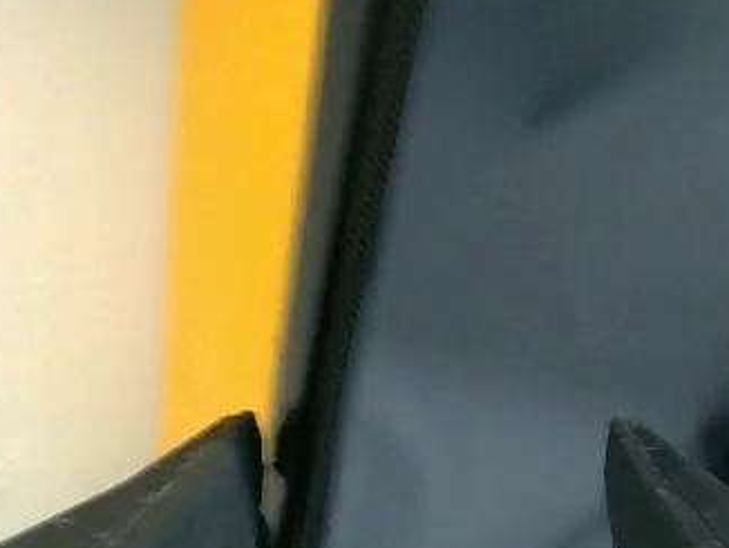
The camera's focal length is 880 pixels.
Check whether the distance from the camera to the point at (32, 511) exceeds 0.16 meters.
yes
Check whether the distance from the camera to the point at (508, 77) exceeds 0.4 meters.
no
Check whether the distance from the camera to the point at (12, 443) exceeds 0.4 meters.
no
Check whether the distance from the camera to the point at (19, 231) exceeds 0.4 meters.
no
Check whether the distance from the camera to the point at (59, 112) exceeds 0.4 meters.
no
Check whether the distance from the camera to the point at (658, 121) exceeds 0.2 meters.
yes
